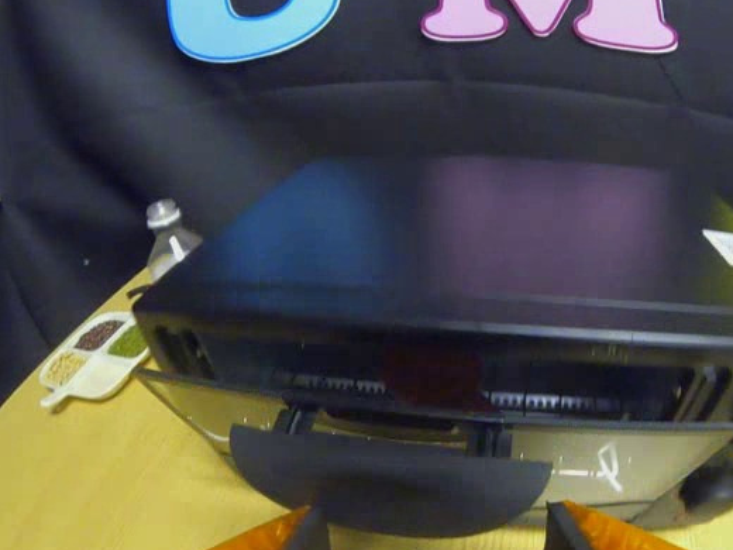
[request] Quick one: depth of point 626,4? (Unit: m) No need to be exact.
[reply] Depth: 0.49 metres.
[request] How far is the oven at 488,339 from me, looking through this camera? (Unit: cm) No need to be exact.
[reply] Maybe 16 centimetres.
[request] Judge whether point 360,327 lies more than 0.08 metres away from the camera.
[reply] Yep
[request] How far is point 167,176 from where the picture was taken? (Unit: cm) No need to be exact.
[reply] I'd estimate 73 centimetres.
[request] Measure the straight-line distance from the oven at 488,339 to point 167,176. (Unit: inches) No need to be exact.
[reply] 29 inches
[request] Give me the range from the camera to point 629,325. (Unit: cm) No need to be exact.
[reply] Estimated at 15 centimetres.
